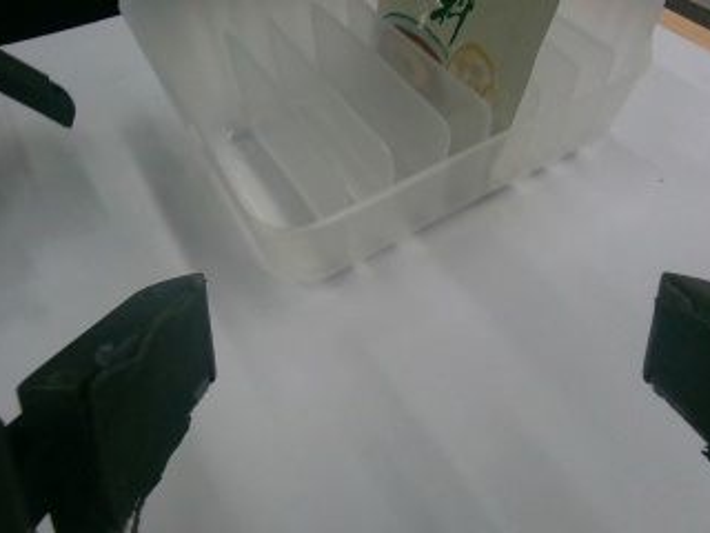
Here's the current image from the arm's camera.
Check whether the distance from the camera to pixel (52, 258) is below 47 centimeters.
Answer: yep
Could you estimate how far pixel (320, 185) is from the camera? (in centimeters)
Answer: ~26.6 centimeters
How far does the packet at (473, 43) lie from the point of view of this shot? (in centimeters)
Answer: ~20.8 centimeters
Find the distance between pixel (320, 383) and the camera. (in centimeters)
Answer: ~20.4 centimeters
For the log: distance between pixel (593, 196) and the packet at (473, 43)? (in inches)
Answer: ~4.2 inches
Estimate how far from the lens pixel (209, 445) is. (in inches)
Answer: ~7.6 inches
